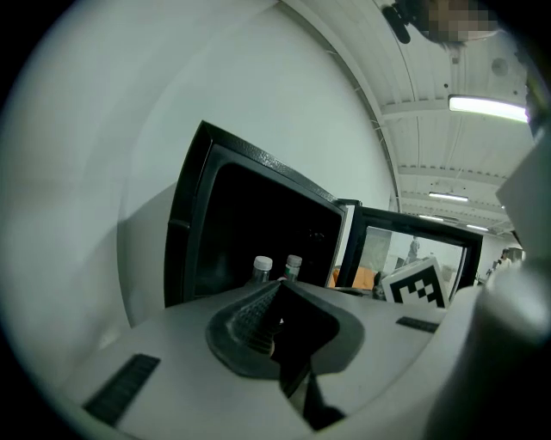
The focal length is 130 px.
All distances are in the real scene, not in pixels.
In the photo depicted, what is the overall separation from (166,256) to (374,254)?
409mm

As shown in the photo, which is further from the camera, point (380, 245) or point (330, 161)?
point (330, 161)

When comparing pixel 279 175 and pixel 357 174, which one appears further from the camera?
pixel 357 174

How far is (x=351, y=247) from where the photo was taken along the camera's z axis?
0.964 feet

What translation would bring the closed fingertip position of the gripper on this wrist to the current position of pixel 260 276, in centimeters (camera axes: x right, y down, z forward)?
(-4.9, 7.6, 16.1)

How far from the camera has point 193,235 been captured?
0.388ft

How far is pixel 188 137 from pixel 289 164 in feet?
1.51

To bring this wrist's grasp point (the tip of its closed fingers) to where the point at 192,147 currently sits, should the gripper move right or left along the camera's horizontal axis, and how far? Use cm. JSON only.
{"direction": "left", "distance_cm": 9.4}

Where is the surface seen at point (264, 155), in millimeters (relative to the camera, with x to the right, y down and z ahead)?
(-19, -81, 159)

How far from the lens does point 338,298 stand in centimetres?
7.0

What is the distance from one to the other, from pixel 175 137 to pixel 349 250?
0.62 meters

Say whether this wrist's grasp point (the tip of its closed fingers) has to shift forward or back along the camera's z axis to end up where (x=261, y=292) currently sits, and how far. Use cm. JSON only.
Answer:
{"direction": "back", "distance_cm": 2.3}

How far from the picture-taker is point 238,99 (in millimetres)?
412

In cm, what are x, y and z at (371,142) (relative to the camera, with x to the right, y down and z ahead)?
(130.2, -106.9, 145.2)

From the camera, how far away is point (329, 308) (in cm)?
6.2

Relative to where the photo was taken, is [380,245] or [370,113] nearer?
[380,245]

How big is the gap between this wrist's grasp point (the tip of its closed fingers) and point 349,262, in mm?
251

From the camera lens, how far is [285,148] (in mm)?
601

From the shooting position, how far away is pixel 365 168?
133.3cm

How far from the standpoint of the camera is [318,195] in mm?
243

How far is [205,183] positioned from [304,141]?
71.7 cm

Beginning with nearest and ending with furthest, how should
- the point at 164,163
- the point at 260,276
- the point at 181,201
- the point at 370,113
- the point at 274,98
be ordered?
the point at 181,201 < the point at 260,276 < the point at 164,163 < the point at 274,98 < the point at 370,113

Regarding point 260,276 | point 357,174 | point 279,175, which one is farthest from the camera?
point 357,174

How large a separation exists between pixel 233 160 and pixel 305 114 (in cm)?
78.0

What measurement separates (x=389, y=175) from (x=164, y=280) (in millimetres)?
3911

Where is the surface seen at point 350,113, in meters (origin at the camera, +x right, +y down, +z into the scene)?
(0.731, -1.062, 1.013)

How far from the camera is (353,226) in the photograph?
0.30m
